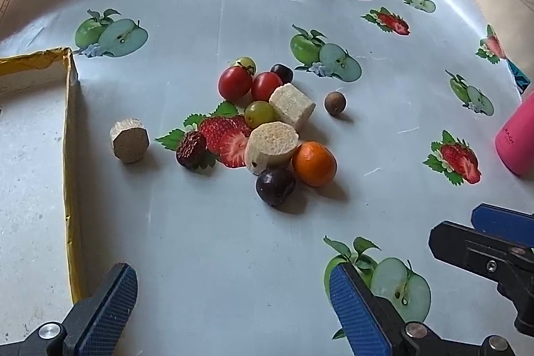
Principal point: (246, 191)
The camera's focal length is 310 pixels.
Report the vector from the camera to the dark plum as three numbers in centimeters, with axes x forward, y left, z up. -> 22.1, -3.0, -0.1
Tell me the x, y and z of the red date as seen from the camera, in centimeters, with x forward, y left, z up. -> 23.1, 3.1, 2.5
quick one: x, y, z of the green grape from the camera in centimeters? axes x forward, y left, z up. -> 26.0, -2.4, 6.1
